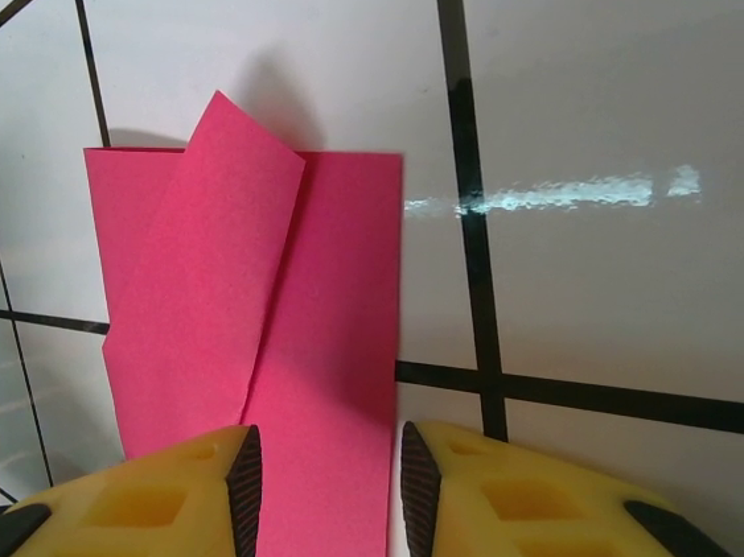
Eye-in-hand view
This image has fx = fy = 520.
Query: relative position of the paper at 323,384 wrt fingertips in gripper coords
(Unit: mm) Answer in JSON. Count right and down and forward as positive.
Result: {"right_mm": -2, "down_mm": -3, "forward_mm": 14}
